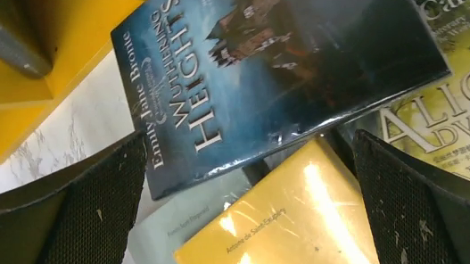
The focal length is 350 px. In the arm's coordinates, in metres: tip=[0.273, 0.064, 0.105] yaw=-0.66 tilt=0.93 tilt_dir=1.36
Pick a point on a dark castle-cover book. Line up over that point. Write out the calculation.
Dark castle-cover book: pixel (289, 30)
Spot straight below the gripper: (299, 119)
Error right in the image ≈ -0.009 m
Error up in the image ≈ 0.050 m
Image right, in the arm's axes = (cos(yaw), sin(yaw)) = (cos(-0.66), sin(-0.66)) = (0.790, -0.613)
Image up, in the arm's axes = (-sin(yaw), cos(yaw)) = (0.613, 0.790)
Move = error right × image right + error up × image up = -0.009 × (0.790, -0.613) + 0.050 × (0.613, 0.790) = (0.024, 0.045) m
Goal = tip + move = (0.273, 0.064) + (0.024, 0.045) = (0.297, 0.109) m
Distance to move = √(0.024² + 0.045²) = 0.051 m
Lined up before moving (within 0.02 m)? 0.051 ≥ 0.02, so no
